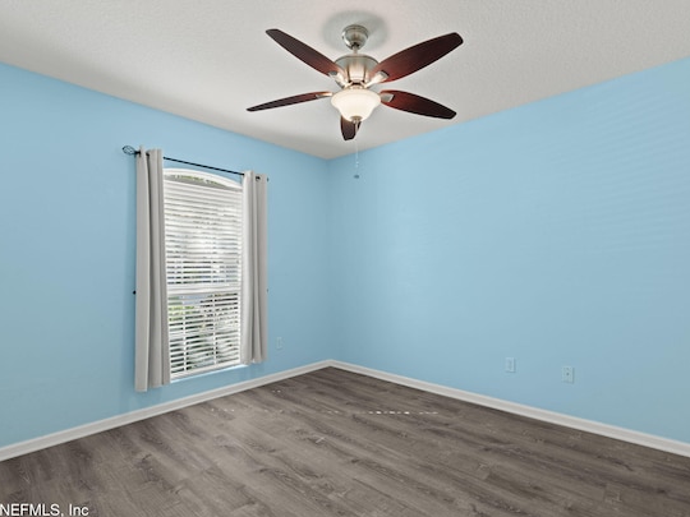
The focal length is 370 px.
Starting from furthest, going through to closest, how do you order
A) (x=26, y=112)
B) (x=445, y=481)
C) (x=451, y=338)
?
1. (x=451, y=338)
2. (x=26, y=112)
3. (x=445, y=481)

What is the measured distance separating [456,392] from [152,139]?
12.1 ft

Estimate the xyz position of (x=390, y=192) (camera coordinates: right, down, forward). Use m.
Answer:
(0.53, -0.76, 4.26)

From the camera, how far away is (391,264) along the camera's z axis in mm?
4230

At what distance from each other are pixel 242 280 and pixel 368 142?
2.08 m

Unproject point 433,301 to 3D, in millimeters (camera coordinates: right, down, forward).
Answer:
(929, 452, 3835)

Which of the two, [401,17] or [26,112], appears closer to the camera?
[401,17]

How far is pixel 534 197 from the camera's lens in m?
3.17

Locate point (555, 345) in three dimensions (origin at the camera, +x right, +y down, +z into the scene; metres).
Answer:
(1.75, 0.72, 3.03)

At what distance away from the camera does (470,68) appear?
8.60 feet

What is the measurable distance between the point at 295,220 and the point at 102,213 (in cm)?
201

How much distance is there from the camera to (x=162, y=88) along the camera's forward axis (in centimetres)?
300

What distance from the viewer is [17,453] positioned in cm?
260

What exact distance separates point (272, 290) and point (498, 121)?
2902mm

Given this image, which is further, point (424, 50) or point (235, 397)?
point (235, 397)

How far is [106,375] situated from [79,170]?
1.64 m

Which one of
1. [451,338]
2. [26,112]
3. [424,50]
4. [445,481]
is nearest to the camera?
[424,50]

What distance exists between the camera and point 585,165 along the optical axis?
2.89 metres

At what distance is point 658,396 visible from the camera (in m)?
2.54

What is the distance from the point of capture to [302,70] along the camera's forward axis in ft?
8.78

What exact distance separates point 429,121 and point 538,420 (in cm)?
285

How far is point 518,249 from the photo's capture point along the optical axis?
128 inches

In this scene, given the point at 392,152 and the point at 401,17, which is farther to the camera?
the point at 392,152
